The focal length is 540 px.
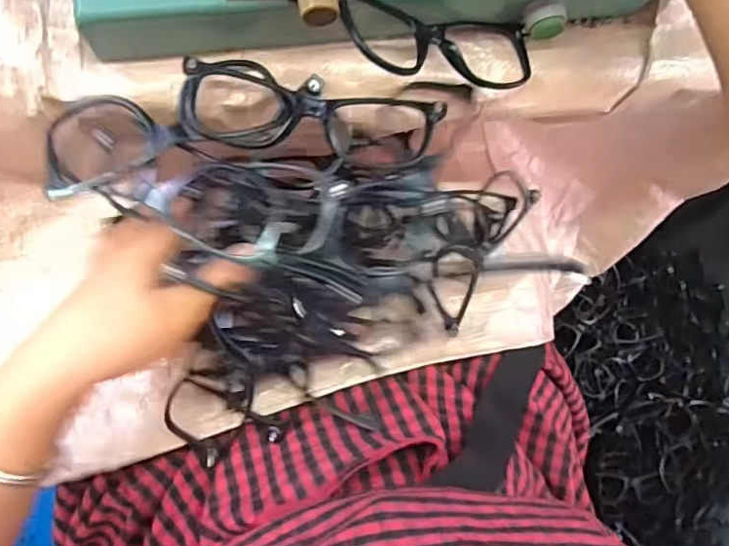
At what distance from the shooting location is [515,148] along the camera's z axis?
0.551m

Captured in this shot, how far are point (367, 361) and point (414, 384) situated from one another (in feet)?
0.127

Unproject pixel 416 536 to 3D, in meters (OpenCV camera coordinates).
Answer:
(0.021, 0.109, 0.235)

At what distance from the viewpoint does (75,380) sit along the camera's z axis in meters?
0.261

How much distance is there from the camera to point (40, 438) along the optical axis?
10.17 inches

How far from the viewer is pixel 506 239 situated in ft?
1.500

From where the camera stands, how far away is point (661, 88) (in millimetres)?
358

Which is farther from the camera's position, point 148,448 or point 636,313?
point 636,313

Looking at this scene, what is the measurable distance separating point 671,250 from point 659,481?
395mm

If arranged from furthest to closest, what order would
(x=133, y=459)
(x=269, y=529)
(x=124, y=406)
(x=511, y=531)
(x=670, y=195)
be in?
(x=670, y=195), (x=124, y=406), (x=133, y=459), (x=269, y=529), (x=511, y=531)

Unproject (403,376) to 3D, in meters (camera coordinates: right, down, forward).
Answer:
(0.026, 0.071, 0.385)

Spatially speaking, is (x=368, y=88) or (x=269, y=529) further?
(x=368, y=88)

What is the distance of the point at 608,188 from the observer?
0.604 meters

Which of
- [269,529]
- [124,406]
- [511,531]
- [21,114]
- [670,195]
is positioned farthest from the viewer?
[670,195]

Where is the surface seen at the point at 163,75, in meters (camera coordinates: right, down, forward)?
(-0.120, -0.118, 0.311)

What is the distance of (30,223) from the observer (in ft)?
1.324

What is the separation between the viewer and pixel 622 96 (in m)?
0.356

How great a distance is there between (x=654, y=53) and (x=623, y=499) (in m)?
0.740

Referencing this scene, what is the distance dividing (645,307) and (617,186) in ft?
1.228

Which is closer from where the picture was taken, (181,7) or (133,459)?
(181,7)

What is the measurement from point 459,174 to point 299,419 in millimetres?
240

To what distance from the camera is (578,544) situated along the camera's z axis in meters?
0.234

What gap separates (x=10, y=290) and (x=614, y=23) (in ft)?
1.563
